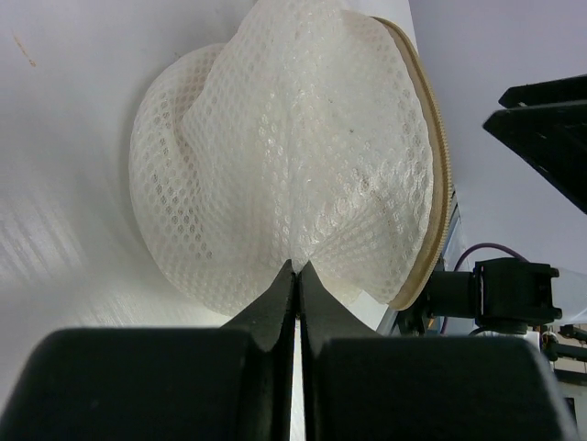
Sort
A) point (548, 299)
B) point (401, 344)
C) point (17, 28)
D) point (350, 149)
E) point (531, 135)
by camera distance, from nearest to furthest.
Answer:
point (401, 344), point (350, 149), point (17, 28), point (531, 135), point (548, 299)

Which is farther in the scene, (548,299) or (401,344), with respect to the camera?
(548,299)

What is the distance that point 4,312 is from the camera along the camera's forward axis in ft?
0.419

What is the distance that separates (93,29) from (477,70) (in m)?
0.625

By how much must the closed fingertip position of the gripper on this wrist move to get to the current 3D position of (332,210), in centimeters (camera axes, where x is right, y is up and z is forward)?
(1.3, 2.2, -3.0)

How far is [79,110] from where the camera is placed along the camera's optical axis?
0.153 m

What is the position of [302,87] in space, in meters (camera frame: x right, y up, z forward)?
(0.001, 0.045, 0.121)

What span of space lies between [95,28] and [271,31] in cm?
9.0

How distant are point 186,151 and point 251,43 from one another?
0.165ft

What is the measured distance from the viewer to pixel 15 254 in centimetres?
13.1

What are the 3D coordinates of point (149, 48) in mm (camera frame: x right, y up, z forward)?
(-77, 89, 183)

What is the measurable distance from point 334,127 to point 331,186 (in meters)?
0.020

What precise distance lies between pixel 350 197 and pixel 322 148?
0.018 m

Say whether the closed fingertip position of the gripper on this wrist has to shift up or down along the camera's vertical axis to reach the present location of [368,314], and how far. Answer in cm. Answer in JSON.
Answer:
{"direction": "down", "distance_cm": 7.7}

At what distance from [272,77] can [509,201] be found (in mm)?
702

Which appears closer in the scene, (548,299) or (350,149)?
(350,149)

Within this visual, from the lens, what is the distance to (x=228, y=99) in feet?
0.439

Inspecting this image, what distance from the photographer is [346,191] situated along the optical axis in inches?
4.61

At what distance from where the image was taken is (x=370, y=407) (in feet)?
0.100

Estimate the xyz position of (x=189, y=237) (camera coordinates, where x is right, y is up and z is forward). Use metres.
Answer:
(-0.046, -0.006, 0.151)

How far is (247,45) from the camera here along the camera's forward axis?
0.134m

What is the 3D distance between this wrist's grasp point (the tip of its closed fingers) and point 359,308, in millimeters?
227

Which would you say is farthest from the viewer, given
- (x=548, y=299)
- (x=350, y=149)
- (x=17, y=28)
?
(x=548, y=299)

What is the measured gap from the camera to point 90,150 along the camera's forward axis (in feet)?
0.513

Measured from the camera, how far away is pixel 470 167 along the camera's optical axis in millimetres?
694

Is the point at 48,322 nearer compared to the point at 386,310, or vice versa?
the point at 48,322

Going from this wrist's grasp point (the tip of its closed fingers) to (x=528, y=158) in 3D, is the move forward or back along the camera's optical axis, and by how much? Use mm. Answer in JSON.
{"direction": "forward", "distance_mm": 52}
